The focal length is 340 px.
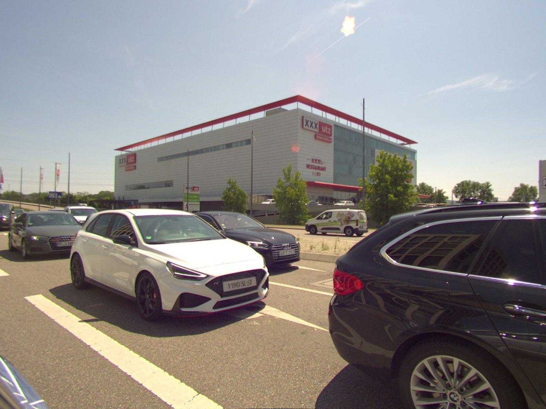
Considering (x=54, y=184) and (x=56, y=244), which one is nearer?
(x=56, y=244)

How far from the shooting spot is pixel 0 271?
8286 mm

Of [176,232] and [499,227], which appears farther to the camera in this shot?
[176,232]

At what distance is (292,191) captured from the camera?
41723mm

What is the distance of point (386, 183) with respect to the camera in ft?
105

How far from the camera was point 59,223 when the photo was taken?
12.1m

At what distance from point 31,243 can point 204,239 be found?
758 centimetres

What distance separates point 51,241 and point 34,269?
1746 millimetres

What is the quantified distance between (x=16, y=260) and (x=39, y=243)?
3.48 feet

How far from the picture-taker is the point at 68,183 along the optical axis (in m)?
61.9

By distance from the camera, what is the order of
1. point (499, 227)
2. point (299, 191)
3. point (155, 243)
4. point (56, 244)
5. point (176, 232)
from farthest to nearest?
point (299, 191)
point (56, 244)
point (176, 232)
point (155, 243)
point (499, 227)

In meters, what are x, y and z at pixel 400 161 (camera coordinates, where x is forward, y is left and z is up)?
(33.65, -12.71, 4.19)

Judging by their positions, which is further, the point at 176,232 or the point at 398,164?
the point at 398,164

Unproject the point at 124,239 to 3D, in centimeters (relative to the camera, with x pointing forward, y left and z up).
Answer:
(498, 214, -49)

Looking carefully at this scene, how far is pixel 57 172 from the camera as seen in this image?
7520 centimetres

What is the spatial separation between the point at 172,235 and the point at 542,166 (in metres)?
35.1

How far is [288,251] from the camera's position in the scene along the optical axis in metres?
7.77

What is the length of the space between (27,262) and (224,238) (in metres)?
7.27

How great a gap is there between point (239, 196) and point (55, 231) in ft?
134

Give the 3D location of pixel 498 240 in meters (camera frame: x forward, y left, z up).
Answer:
(1.93, -1.30, -0.20)

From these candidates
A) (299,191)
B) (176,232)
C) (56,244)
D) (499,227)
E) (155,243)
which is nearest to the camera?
(499,227)

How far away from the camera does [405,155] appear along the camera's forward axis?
33344 mm

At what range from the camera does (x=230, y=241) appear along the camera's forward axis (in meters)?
5.46
